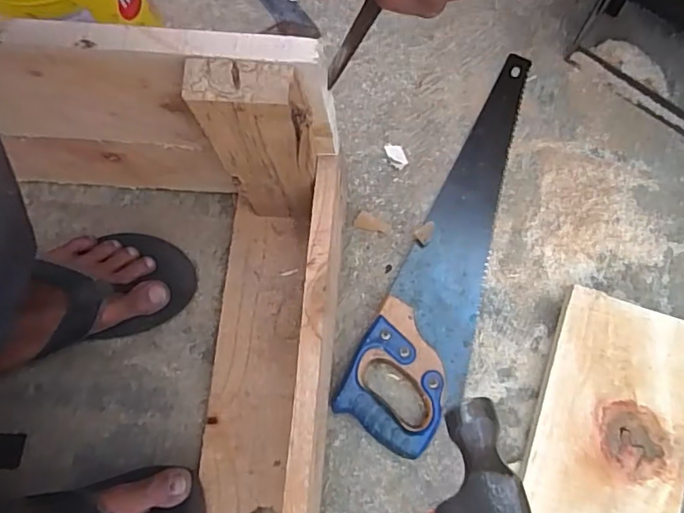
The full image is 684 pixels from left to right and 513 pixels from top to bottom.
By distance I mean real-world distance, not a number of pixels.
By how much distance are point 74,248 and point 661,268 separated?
2.105 feet

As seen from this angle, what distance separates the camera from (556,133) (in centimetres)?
63.8

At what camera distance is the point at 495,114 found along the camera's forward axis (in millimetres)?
648

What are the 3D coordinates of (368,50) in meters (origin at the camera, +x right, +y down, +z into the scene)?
(0.035, -0.261, 0.679)

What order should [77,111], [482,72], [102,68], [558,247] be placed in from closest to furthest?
1. [102,68]
2. [77,111]
3. [558,247]
4. [482,72]

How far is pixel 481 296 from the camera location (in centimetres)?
58.3

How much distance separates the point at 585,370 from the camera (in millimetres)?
521

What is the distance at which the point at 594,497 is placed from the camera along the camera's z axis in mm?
492

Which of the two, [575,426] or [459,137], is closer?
[575,426]

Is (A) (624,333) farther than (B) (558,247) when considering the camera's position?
No

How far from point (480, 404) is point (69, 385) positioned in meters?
0.50

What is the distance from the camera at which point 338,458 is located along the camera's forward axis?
0.55 metres

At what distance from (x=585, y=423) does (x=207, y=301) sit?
0.41 m

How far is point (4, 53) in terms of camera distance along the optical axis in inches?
15.52

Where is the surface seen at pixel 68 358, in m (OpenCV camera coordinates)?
(-0.284, 0.106, 0.592)

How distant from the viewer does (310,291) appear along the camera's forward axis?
1.548 feet

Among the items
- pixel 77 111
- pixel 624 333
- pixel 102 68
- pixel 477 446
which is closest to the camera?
pixel 477 446

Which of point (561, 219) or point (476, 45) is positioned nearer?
point (561, 219)

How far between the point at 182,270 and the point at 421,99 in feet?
1.14

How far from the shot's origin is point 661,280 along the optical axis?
574 millimetres

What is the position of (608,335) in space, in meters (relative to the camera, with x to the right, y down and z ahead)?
(0.273, 0.081, 0.529)

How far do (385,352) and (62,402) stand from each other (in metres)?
0.34

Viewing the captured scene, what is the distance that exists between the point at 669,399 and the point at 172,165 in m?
0.55
